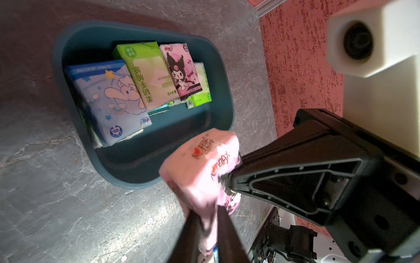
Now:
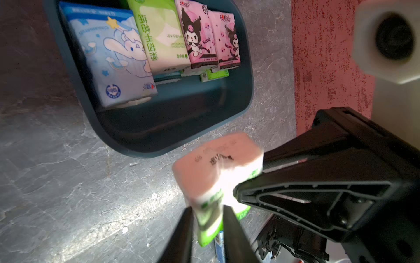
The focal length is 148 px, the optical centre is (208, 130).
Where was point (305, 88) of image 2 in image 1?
[281, 100]
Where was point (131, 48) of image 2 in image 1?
[127, 92]
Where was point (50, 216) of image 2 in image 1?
[51, 255]
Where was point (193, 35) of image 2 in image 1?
[179, 72]
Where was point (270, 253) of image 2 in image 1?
[265, 261]
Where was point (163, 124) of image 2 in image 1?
[155, 151]
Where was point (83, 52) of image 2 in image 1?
[87, 103]
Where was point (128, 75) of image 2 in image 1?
[124, 117]
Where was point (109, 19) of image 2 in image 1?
[106, 72]
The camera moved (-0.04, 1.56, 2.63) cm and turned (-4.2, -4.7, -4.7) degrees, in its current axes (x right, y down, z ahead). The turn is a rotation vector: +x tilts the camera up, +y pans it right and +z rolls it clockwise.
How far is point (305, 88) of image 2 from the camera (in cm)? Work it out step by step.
Same point in image 1: (281, 100)
Lens distortion: small
Corrected for the turn = (281, 100) rotated by (4.2, 4.7, 4.7) degrees = (301, 94)
Disparity in y = 94 - 88 = 6 px, too small to triangulate
Depth ~ 61.1 cm
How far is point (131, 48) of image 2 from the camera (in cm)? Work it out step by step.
Same point in image 1: (127, 92)
Lens distortion: small, but non-square pixels can throw off triangulation
Depth ~ 13.5 cm
